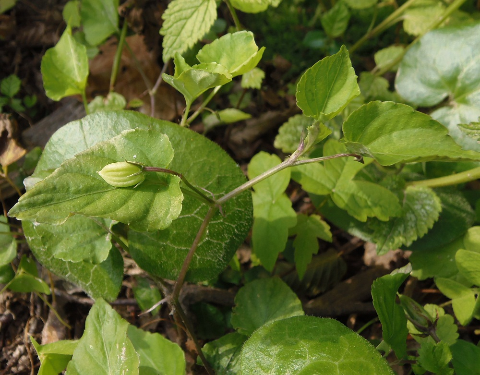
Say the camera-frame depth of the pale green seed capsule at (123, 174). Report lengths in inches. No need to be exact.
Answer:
Roughly 4 in from the viewpoint.
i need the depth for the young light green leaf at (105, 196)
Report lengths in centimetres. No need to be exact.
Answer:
About 11 cm.
